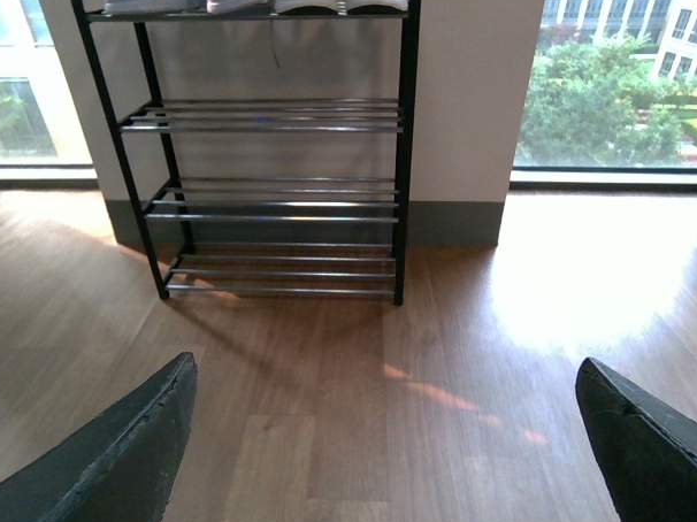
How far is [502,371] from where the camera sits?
770mm

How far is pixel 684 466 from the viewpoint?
7.0 centimetres

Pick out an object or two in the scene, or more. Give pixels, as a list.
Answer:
- shoe rack (275,197)

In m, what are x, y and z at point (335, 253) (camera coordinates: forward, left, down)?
(1.086, 0.031, -0.018)

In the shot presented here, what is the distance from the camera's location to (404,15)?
0.66 m

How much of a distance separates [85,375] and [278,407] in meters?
0.35

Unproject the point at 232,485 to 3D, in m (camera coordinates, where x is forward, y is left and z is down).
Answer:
(0.617, 0.158, 0.307)

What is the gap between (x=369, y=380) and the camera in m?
0.76

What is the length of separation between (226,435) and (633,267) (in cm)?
92.6

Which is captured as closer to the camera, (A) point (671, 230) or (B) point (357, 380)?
(B) point (357, 380)

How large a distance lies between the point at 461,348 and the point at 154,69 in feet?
2.62

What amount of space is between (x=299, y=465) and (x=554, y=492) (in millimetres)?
345

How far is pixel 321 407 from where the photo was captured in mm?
718

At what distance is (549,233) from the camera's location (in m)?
1.14

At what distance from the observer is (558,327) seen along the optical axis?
0.86 meters

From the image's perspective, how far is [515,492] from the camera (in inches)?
23.50

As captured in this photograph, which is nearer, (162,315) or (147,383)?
(147,383)

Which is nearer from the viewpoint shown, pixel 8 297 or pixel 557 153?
pixel 8 297
